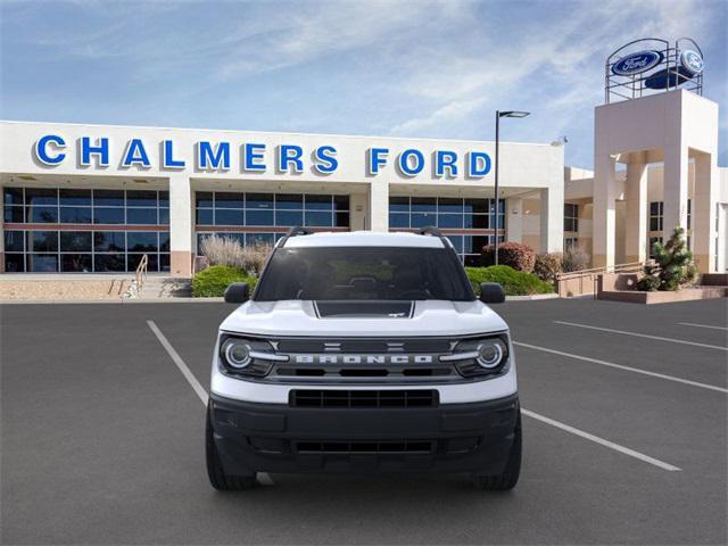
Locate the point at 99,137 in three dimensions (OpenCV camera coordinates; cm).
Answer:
(-1308, -672, 2920)

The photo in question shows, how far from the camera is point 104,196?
34562 mm

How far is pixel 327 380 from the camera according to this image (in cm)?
347

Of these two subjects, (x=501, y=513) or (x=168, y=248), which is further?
(x=168, y=248)

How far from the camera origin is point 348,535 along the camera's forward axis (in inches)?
139

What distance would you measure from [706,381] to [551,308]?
36.5 ft

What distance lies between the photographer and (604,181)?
32.9 meters

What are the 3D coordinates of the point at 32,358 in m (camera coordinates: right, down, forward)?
(-5.39, 1.40, 9.59)

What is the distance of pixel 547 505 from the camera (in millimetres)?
3941

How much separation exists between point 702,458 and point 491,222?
3466 cm

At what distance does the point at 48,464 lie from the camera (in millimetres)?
4734

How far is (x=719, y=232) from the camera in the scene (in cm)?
3897

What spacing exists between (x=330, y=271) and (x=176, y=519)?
2360 millimetres

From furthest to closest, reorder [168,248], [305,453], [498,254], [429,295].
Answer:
1. [168,248]
2. [498,254]
3. [429,295]
4. [305,453]

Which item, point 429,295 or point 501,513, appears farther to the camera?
point 429,295

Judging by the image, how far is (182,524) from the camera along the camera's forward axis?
3664 mm

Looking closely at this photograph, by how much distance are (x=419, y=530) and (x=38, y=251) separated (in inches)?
1407

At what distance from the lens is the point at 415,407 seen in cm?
342

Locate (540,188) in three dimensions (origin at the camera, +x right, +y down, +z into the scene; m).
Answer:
(10.36, -4.96, 34.56)

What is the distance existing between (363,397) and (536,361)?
21.8 feet

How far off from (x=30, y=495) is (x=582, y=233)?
46.2 m

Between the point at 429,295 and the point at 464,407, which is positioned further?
the point at 429,295

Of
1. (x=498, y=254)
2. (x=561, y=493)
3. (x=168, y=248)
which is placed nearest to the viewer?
(x=561, y=493)
